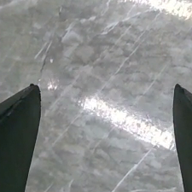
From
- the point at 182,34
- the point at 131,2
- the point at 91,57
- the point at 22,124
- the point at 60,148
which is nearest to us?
the point at 22,124

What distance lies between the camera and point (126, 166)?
330mm

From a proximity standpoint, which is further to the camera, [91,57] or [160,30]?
[91,57]

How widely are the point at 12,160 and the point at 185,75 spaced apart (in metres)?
0.21

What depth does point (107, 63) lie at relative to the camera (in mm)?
330

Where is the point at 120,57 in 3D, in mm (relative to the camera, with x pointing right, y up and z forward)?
(23, 37, 324)

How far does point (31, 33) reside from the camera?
0.38m

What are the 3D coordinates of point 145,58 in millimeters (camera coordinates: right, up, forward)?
(46, 35, 311)

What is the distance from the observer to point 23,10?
37.8 centimetres

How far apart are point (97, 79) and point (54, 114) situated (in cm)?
6.5

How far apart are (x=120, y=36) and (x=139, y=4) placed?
0.117 ft

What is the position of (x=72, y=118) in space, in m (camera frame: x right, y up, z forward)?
(-0.024, -0.023, 0.356)

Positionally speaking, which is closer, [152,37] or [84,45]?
[152,37]

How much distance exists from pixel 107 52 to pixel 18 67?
0.12 meters

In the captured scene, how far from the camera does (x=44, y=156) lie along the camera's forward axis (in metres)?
0.38

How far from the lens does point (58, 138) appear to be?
366mm

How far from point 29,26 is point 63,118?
11.1 cm

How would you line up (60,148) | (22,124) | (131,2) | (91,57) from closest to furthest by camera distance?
(22,124) < (131,2) < (91,57) < (60,148)

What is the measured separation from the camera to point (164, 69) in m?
0.30

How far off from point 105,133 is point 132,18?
0.380ft

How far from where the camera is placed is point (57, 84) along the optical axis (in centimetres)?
36.2

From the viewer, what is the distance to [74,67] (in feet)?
1.15
